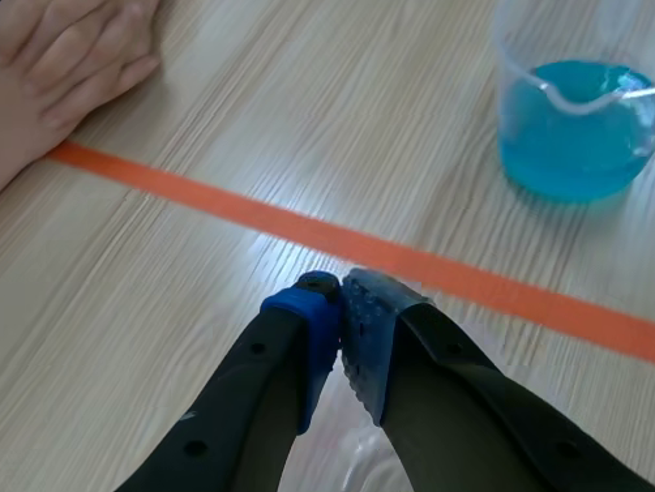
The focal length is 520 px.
Operator: Does pixel 431,478 lie farther from the camera than pixel 95,71?
Robot: No.
Operator: Does pixel 380,33 lie farther from the camera than pixel 456,252?
Robot: Yes.
Operator: Does pixel 535,265 lie farther from the camera than pixel 179,255?
Robot: No.
Operator: how far away is pixel 589,84 from the camera in this shot
I need it in cm.
Robot: Around 29.4 cm.
Operator: So how far is pixel 95,71 from pixel 535,265? I need it in cm.
Robot: Around 31.0 cm.
Operator: Give the 3D distance separating pixel 456,252 and pixel 589,84. I need it in cm.
Robot: Around 12.0 cm.
